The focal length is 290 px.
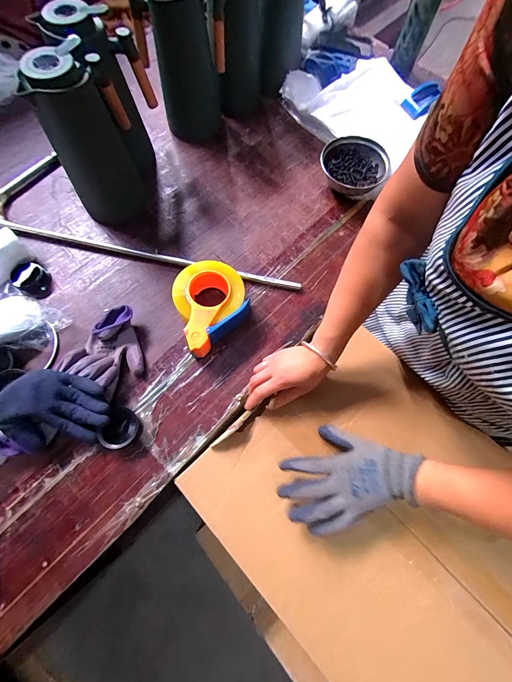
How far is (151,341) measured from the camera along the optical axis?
0.55 meters

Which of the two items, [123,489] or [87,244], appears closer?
[123,489]

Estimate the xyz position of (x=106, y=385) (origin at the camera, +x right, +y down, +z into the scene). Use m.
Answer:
(-0.253, 0.076, 0.492)

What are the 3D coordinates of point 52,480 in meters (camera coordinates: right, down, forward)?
(-0.328, 0.226, 0.469)

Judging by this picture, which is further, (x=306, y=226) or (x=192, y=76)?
(x=192, y=76)

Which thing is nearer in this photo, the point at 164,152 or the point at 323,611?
the point at 323,611

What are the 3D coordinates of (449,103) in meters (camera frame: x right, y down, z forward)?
(0.157, -0.192, 0.235)

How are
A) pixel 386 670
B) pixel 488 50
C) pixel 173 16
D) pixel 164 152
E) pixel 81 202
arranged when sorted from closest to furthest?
pixel 488 50
pixel 386 670
pixel 173 16
pixel 81 202
pixel 164 152

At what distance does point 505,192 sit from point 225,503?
18.86 inches

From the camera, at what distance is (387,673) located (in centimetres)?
38.4

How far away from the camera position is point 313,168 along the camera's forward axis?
2.317 ft

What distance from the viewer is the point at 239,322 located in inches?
22.15

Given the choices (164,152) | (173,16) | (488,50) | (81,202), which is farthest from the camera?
(164,152)

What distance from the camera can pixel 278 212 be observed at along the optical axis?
0.67m

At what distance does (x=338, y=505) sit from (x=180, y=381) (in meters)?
0.32

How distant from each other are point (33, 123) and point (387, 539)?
45.25 inches

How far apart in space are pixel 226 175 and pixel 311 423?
1.948 ft

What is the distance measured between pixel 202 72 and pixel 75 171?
0.45 metres

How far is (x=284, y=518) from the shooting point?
437 millimetres

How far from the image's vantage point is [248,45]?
652 mm

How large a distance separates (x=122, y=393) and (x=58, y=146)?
471 millimetres

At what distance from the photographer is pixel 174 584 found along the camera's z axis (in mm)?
1002

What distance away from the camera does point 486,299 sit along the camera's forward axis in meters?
0.21
